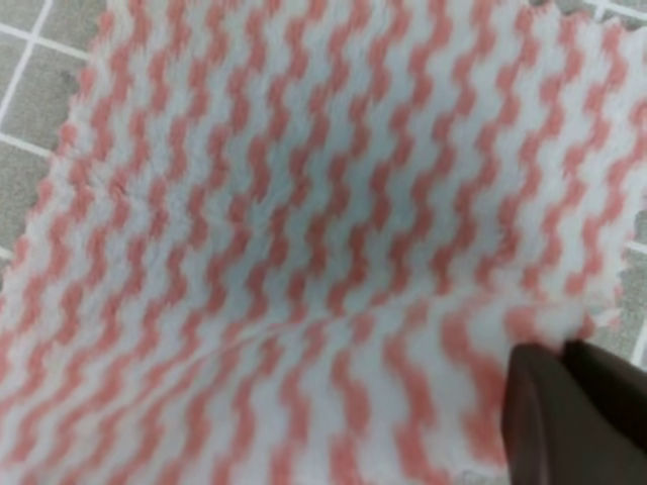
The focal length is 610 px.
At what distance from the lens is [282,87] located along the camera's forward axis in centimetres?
18.4

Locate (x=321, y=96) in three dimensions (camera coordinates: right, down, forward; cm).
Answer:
(0.3, -4.8, 18.1)

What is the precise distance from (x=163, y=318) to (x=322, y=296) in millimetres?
47

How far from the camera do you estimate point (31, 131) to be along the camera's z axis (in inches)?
8.90

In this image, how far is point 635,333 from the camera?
186 millimetres

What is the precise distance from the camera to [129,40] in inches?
8.68

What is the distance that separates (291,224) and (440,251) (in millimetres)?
43

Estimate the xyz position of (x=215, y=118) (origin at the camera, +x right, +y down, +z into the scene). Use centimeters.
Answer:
(-2.9, -4.2, 18.4)

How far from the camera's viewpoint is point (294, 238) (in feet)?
0.587

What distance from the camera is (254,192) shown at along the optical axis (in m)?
0.181

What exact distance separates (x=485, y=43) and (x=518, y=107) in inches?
1.49

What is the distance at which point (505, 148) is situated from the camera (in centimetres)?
17.2

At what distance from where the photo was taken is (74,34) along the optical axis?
0.229 metres

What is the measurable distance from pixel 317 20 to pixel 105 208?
0.098 m

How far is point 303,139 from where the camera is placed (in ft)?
0.593

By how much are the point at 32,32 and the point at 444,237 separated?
173mm

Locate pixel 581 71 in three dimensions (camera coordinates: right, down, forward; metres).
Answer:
(0.089, -0.062, 0.203)

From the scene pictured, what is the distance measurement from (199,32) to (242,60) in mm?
28
